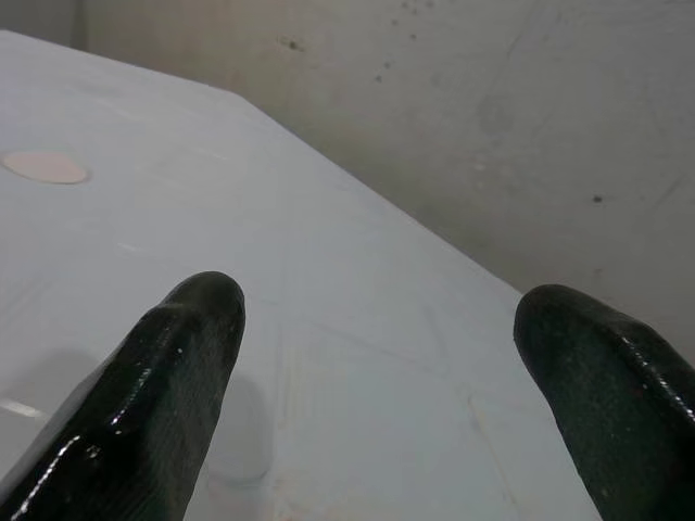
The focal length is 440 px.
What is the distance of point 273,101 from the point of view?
869mm

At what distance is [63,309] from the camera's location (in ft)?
0.640

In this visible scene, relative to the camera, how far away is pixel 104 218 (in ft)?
0.892

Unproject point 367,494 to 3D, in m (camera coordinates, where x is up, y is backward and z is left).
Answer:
(-0.094, -0.176, -0.005)

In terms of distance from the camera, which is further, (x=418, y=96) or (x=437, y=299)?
(x=418, y=96)

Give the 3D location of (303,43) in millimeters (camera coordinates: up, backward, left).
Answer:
(415, -839, 98)

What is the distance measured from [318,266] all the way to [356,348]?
0.307ft

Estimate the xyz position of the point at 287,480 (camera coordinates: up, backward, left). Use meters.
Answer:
(-0.084, -0.167, 0.026)

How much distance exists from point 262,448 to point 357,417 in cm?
5.3

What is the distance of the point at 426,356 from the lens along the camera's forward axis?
0.286 metres

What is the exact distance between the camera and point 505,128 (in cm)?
64.7

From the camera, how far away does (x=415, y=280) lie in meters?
0.392

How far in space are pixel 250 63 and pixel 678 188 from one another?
761 mm

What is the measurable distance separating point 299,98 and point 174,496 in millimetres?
860

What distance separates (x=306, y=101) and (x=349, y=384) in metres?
0.725

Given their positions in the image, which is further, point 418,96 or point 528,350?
point 418,96

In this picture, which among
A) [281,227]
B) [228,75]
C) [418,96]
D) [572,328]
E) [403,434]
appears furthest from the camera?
[228,75]

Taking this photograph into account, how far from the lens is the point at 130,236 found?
267 millimetres

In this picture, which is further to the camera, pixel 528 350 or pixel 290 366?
pixel 290 366

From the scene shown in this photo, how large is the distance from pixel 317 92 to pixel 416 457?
30.05 inches

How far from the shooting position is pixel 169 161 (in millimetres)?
401

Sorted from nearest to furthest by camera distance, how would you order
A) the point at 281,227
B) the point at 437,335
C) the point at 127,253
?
the point at 127,253 < the point at 437,335 < the point at 281,227

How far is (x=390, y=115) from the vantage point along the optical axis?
0.816m
